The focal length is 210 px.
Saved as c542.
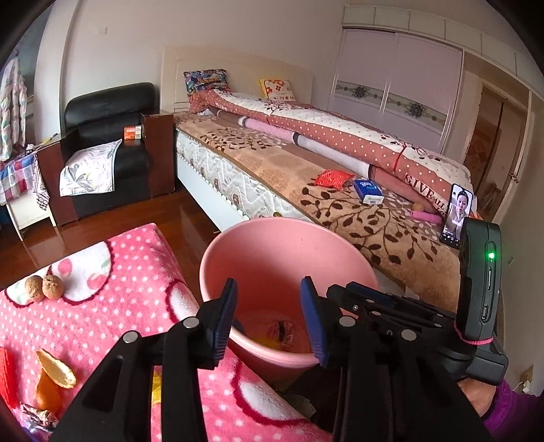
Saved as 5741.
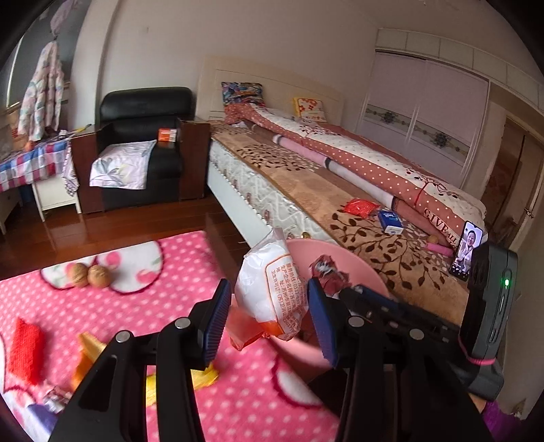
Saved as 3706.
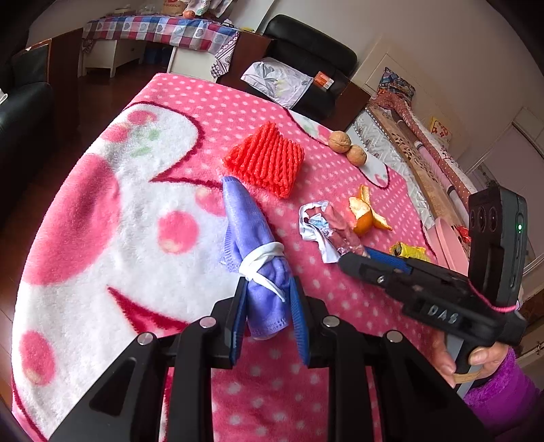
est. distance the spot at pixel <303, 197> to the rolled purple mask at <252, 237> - 4.2 inches.
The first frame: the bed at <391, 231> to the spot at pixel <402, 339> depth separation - 12.7 inches.
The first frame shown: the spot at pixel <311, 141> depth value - 28.0 inches.
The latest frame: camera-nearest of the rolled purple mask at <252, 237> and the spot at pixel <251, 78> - The rolled purple mask at <252, 237>.
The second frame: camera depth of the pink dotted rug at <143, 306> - 9.0 inches.
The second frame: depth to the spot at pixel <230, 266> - 39.7 inches.
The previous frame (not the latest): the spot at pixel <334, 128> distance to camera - 72.0 inches.
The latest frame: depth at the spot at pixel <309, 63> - 48.1 inches.
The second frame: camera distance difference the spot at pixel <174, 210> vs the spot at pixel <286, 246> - 44.5 inches.
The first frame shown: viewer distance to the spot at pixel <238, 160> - 25.5 inches.
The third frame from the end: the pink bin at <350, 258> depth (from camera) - 11.7 inches.
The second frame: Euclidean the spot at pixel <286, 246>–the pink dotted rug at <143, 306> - 8.9 inches.
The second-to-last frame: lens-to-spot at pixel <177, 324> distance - 2.9 inches.
